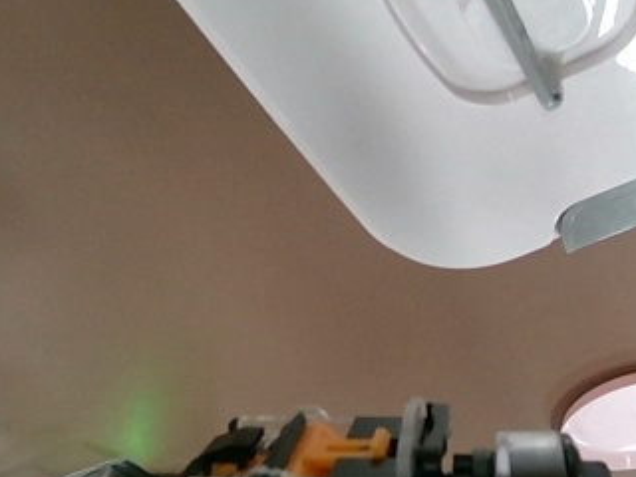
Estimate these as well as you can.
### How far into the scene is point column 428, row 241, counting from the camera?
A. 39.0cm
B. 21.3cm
A

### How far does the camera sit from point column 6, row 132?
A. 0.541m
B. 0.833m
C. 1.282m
A

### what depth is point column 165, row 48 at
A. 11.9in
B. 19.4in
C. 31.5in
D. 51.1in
B

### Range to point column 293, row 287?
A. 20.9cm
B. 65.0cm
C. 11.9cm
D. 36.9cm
B

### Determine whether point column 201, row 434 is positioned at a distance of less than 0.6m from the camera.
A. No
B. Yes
A

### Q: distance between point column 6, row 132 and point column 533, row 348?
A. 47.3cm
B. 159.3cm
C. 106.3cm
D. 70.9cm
A

